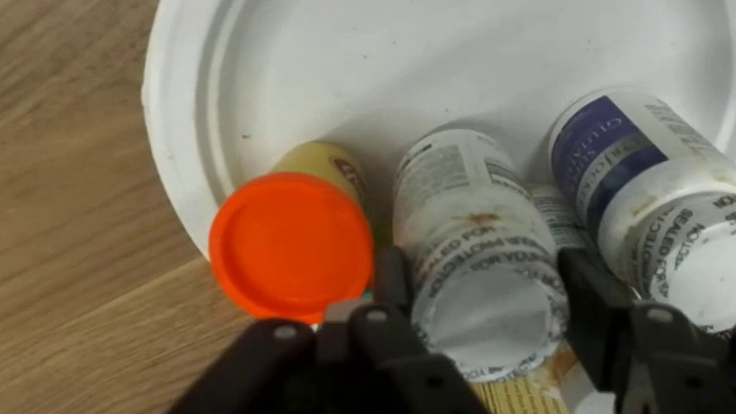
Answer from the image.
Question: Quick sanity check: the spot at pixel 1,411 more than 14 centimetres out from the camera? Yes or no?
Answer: Yes.

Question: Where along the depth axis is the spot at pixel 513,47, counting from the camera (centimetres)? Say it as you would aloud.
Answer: Twenty-one centimetres.

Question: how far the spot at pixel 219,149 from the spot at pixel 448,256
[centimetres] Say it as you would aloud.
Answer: Ten centimetres.

